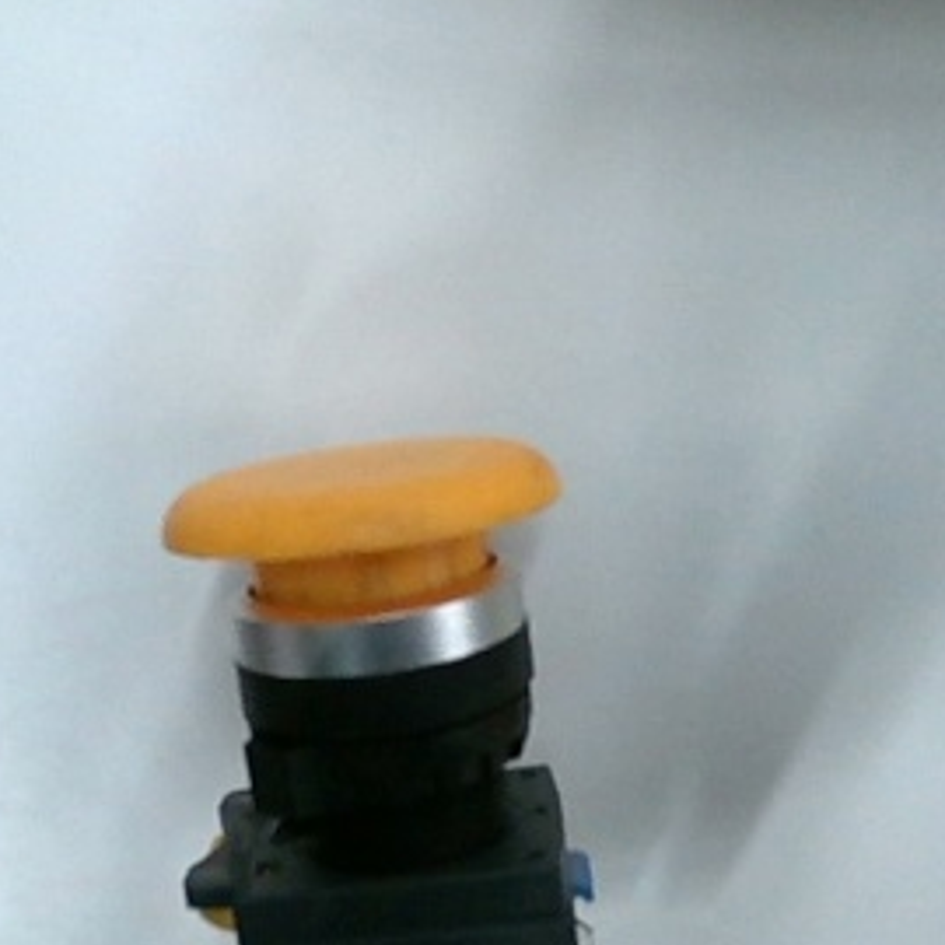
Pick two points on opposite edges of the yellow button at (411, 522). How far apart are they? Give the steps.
Physical size ≈ 3.8 cm
Opposite edges: (185, 555), (552, 503)
Size in pixels = √((552 - 185)² + (555 - 503)²) = 371 px
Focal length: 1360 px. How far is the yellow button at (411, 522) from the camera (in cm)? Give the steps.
Distance = focal length · physical size / size in pixels = 1360 · 3.8 / 371 = 13.9 cm
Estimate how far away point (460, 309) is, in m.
0.17
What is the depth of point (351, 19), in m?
0.16
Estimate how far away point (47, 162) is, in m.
0.16
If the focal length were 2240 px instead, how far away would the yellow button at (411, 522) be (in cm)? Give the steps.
Distance = focal length · physical size / size in pixels = 2240 · 3.8 / 371 = 22.9 cm
